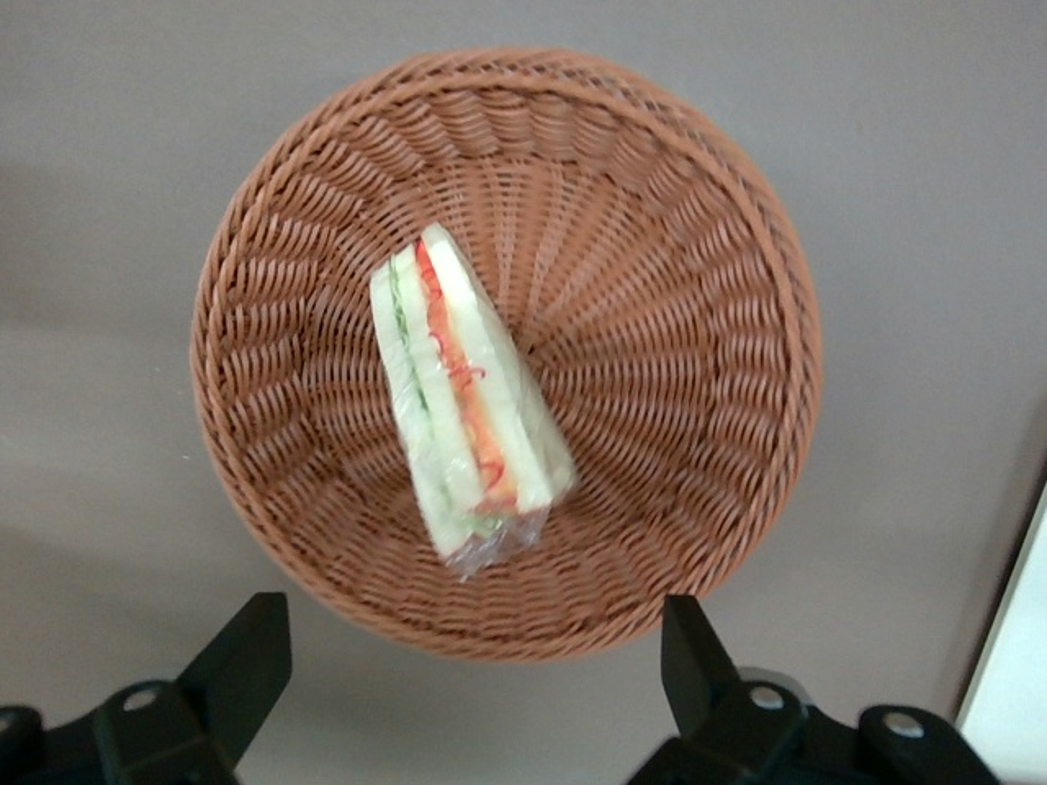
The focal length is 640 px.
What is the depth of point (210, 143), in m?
0.32
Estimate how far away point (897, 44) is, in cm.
30.5
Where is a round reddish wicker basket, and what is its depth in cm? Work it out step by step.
Location: (720, 246)
Edge pixels: (244, 517), (770, 189)
Span in pixels = sqrt((770 - 244)**2 + (517 - 189)**2) = 620 px
Physical span ~ 29.0 cm
Depth = focal length * physical span / span in pixels = 640 * 29.0 / 620 = 29.9 cm
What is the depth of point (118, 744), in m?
0.09
